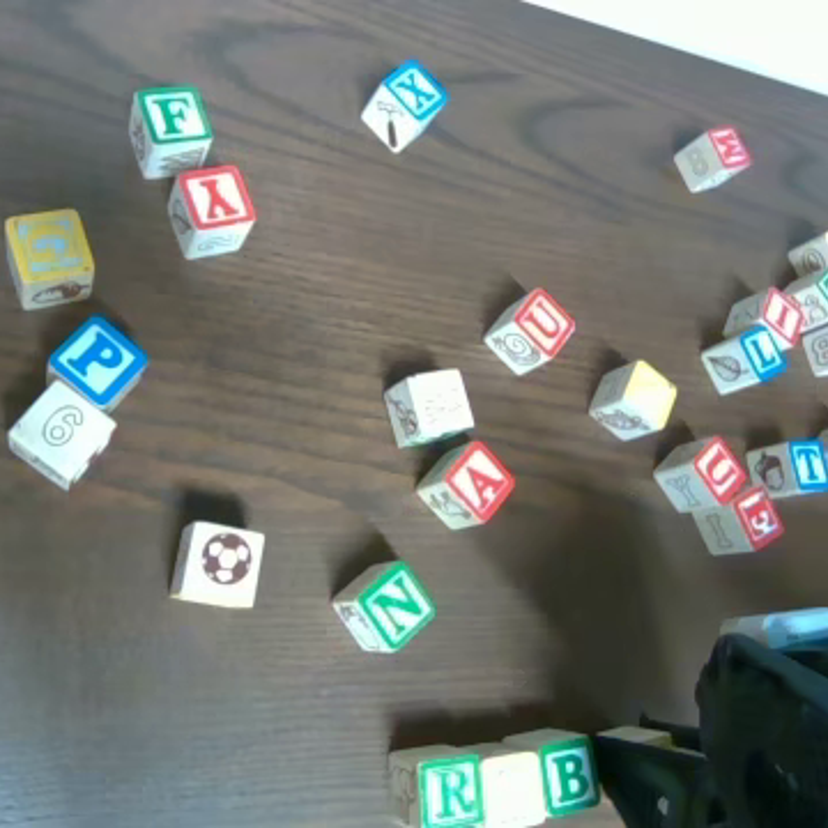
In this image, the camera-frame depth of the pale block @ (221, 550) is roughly 12 in.
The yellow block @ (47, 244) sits 11 in from the gripper's fingertips.
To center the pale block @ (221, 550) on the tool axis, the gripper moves 2 in left and 4 in down.
